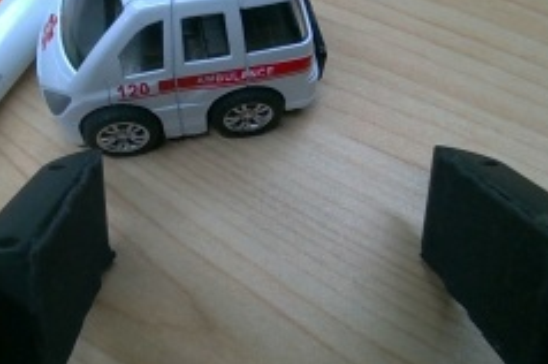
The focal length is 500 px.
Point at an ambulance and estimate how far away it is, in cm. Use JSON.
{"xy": [183, 19], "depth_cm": 8.8}
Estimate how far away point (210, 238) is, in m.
0.105
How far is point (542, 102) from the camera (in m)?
0.123
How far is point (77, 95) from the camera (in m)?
0.096
